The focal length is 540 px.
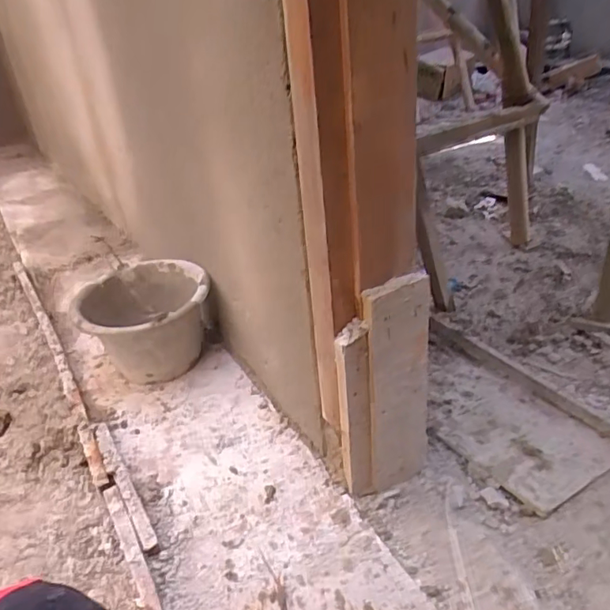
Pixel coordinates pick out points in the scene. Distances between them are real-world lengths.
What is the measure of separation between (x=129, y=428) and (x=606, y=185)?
1.861 metres

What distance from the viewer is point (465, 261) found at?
1676 mm

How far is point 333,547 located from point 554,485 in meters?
0.376

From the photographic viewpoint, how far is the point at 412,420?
0.774 metres

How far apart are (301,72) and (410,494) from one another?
60.0 cm

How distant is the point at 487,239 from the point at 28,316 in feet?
4.448

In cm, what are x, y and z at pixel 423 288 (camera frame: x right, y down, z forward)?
(14.7, -2.1, 67.3)

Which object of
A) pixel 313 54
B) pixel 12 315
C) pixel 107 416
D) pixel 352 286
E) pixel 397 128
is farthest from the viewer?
pixel 12 315

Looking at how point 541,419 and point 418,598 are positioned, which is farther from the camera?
point 541,419

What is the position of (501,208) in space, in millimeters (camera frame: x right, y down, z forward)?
(703, -344, 1950)

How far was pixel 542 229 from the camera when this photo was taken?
1.788 m

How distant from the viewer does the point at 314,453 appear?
841 mm

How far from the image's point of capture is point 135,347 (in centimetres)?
95.2

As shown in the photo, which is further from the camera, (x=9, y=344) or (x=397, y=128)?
(x=9, y=344)

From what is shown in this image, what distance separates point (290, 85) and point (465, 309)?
3.329 ft

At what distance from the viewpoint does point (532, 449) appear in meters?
0.930

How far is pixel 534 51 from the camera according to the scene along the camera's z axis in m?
2.100

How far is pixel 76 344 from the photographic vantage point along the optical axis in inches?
47.19

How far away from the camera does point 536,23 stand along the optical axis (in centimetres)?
199.1

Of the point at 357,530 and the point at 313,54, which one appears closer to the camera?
the point at 313,54

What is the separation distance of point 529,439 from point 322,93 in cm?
71.1

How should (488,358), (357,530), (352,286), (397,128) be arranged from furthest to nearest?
(488,358) → (357,530) → (352,286) → (397,128)

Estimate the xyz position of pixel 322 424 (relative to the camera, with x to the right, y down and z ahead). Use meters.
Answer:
(0.026, 0.176, 0.802)
